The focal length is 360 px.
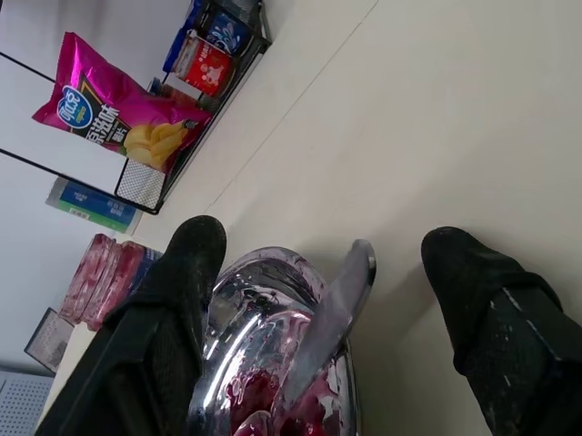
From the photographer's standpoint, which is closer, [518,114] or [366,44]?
[518,114]

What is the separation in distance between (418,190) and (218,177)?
242mm

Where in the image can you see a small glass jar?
(108,273)

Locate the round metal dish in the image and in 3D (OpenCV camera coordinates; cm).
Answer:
(240,314), at (-2.2, 4.4, 16.8)

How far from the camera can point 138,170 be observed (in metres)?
0.55

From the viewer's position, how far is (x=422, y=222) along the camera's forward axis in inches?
4.71

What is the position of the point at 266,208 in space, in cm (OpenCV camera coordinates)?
(-1.2, -0.7, 22.6)

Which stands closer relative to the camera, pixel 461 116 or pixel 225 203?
pixel 461 116

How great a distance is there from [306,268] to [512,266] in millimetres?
64

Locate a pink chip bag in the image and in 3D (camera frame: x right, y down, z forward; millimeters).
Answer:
(117, 117), at (-208, -126, 438)

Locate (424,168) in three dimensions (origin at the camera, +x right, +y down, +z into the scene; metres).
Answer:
(0.050, -0.019, 0.130)

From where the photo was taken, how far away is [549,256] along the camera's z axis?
0.278ft

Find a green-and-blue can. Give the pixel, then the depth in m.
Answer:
(86, 204), 0.602 m

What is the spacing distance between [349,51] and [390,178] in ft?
0.38

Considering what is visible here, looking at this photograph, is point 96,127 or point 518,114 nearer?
point 518,114

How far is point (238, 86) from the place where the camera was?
412 millimetres

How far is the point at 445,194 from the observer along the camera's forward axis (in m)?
0.12

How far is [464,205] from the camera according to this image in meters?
0.11

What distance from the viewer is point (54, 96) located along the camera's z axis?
43.8 centimetres

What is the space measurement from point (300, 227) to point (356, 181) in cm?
4.0

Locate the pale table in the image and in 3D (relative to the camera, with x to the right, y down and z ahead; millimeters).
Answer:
[436, 117], at (57, -39, 136)

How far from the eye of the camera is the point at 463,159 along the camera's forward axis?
0.12m

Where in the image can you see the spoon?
(331, 309)
